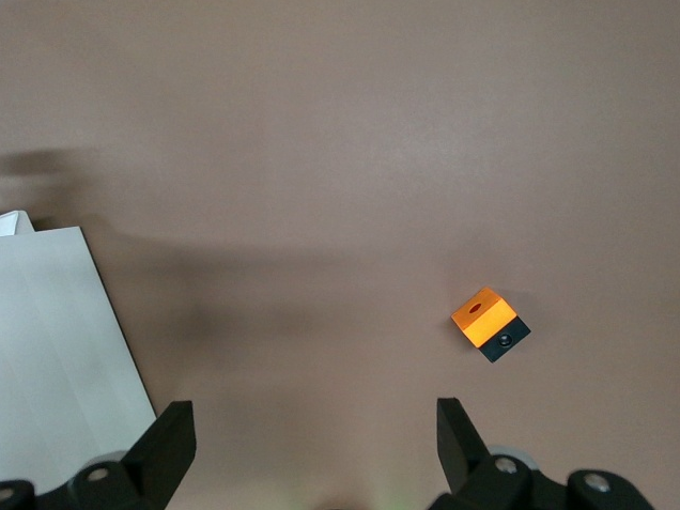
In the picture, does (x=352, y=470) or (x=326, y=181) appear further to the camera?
(x=352, y=470)

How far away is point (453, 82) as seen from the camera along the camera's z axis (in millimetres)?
593

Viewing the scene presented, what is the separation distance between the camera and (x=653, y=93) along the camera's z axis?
58.3cm

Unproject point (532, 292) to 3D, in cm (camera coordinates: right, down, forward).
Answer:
(29.9, 5.8, 63.8)

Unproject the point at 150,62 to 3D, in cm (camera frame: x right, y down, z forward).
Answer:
(-27.8, -28.2, 60.3)

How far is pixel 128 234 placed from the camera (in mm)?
647

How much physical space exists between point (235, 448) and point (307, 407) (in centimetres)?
14.7

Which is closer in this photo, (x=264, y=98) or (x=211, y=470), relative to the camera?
(x=264, y=98)

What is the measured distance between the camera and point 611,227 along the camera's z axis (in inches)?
24.27

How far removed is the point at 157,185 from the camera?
2.077ft

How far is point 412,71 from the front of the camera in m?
0.59

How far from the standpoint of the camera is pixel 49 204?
642 mm

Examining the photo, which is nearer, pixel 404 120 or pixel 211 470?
pixel 404 120

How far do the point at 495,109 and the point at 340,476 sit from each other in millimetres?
642

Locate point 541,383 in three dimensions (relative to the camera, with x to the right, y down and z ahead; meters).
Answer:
(0.326, 0.208, 0.662)

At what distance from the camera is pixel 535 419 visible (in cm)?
67.3

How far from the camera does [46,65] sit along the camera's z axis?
60.8 cm

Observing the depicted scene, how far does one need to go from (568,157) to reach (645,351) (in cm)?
33.3

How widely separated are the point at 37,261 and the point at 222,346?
28.3 centimetres

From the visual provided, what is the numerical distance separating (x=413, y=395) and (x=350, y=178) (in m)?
0.36

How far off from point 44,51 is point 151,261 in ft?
1.12
